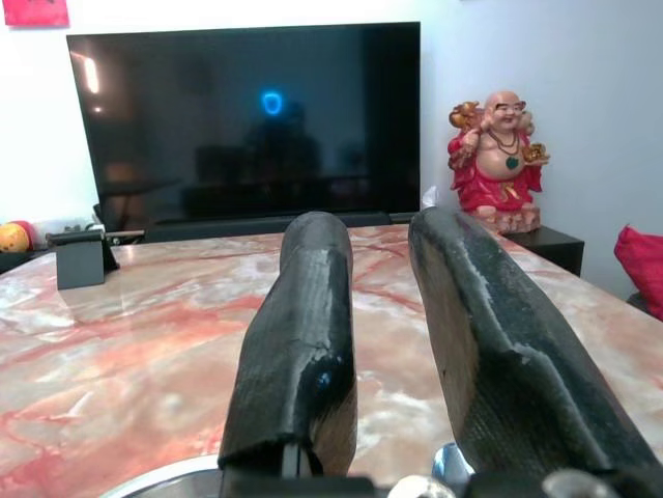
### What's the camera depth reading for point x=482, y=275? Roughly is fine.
Looks like 7 cm.

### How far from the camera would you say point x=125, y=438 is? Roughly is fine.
That's 29 cm.

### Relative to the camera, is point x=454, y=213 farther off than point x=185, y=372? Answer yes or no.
No

